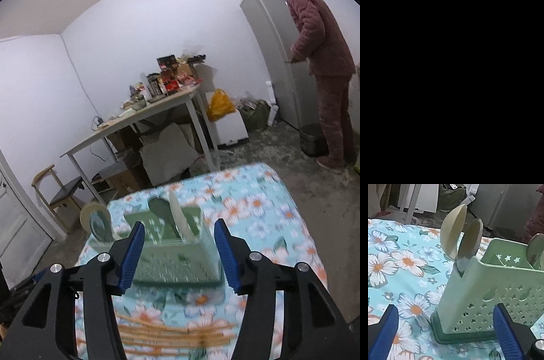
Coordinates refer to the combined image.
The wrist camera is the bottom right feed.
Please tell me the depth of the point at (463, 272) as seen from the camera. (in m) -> 0.215m
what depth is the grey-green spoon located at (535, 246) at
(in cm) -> 26.8cm
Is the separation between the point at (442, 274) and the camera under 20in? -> Yes
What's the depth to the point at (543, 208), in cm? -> 113.6cm
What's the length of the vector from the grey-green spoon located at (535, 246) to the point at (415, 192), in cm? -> 83.3cm
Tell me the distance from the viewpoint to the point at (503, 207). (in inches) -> 74.6in
